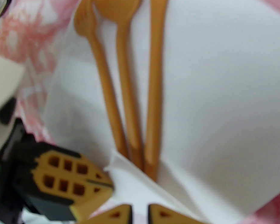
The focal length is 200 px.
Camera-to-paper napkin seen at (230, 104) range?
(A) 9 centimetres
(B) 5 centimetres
A
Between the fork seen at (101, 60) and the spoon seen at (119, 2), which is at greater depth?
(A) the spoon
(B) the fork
B
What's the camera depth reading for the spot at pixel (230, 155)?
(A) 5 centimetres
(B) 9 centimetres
B
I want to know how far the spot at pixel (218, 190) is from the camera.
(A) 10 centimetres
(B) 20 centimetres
A
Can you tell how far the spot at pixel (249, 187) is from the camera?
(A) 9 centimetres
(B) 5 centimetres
A
